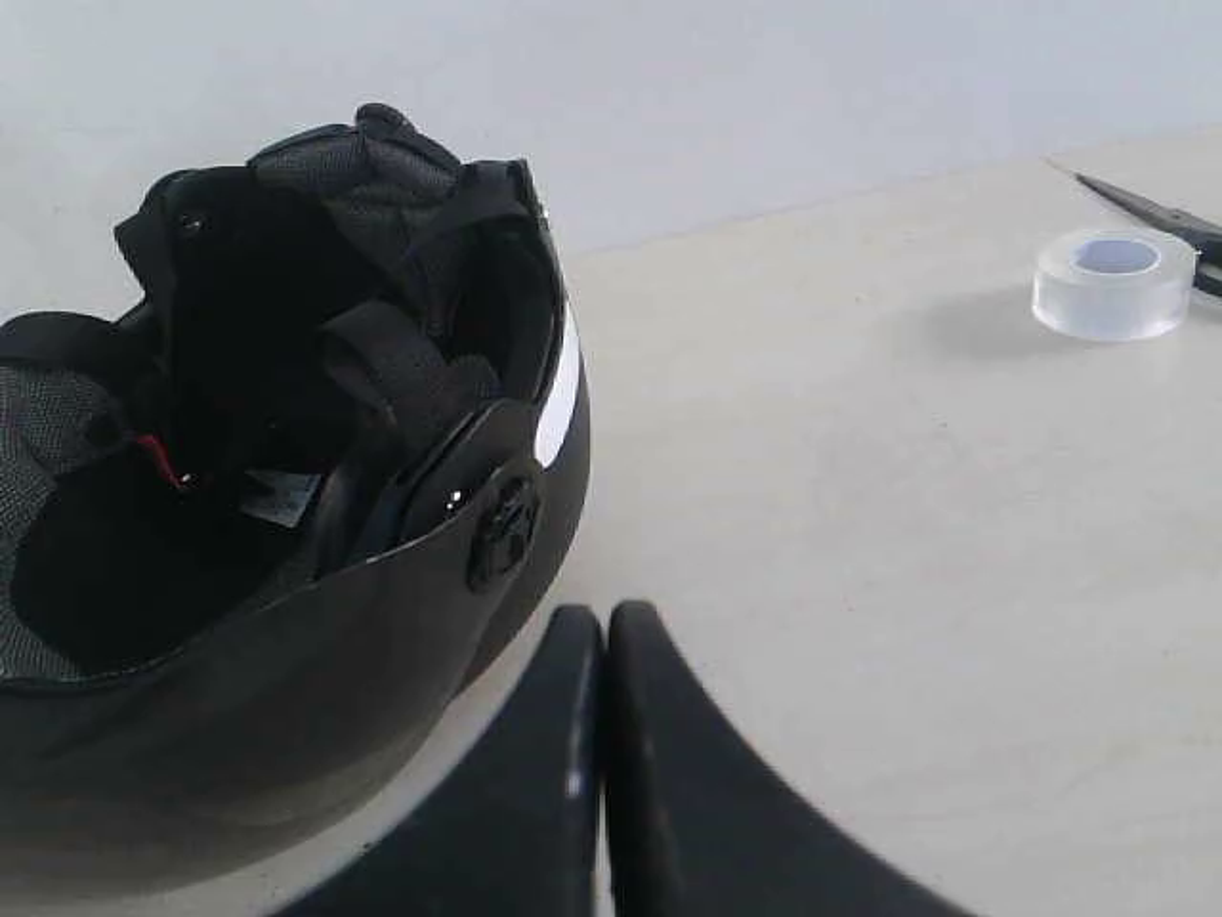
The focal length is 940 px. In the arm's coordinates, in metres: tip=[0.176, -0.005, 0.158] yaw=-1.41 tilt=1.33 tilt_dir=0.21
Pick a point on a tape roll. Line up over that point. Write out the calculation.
Tape roll: at (1112, 285)
Going straight down, the gripper lands: below the picture
Offset right in the picture ≈ 0.225 m
Offset up in the picture ≈ 0.335 m
Picture right, in the arm's axes = (cos(yaw), sin(yaw)) = (cos(-1.41), sin(-1.41)) = (0.160, -0.987)
Picture up, in the arm's axes = (-sin(yaw), cos(yaw)) = (0.987, 0.160)
Move = offset right × picture right + offset up × picture up = 0.225 × (0.160, -0.987) + 0.335 × (0.987, 0.160) = (0.367, -0.168) m
Target = tip + move = (0.176, -0.005) + (0.367, -0.168) = (0.543, -0.173) m
Distance to move = √(0.367² + (-0.168)²) = 0.404 m
Lined up to begin with (within 0.02 m)? 0.404 ≥ 0.02, so no
